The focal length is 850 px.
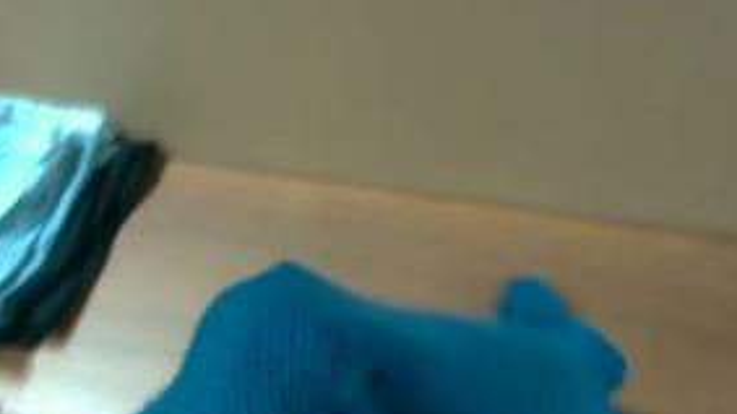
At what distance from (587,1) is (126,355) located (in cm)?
50.9

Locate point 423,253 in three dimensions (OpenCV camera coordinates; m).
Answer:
(0.049, 0.043, 0.815)

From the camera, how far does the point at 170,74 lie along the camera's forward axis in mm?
820

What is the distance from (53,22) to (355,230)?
366 mm

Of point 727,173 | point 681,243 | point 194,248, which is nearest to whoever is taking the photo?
point 727,173

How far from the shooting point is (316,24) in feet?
2.30

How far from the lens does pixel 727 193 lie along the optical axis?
73.4cm

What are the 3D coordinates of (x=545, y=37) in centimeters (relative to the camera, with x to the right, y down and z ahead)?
(13.2, -12.8, 64.3)

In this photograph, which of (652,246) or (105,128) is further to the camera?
(105,128)

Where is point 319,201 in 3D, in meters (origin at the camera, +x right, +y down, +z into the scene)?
(-0.053, -0.006, 0.875)

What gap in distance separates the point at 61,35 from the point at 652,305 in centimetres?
60.9

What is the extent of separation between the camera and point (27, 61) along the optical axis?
34.37 inches

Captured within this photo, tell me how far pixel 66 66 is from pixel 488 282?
1.586 ft

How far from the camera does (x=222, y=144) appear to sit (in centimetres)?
89.4

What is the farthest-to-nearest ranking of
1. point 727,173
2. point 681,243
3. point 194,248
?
point 194,248 > point 681,243 > point 727,173

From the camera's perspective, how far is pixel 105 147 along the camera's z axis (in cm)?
91.3

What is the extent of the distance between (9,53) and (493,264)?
55.3cm

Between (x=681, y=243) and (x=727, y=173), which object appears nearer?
(x=727, y=173)

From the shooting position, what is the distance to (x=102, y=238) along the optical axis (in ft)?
2.86

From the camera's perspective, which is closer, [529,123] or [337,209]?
[529,123]

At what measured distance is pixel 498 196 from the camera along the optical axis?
2.712 feet

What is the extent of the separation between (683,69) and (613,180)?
0.492ft

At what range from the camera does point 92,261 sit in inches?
33.51
